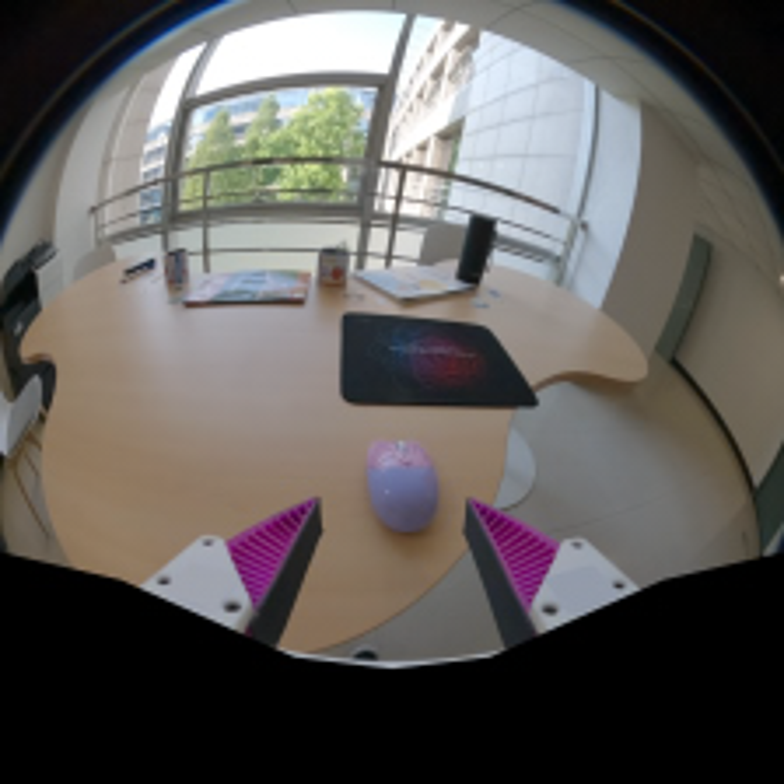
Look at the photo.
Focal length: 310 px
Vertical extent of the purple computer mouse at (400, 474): 3 centimetres.
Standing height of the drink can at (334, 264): 8 centimetres.
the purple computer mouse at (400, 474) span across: 6 centimetres.
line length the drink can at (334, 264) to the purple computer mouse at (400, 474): 51 centimetres.
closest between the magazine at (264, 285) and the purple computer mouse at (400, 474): The purple computer mouse.
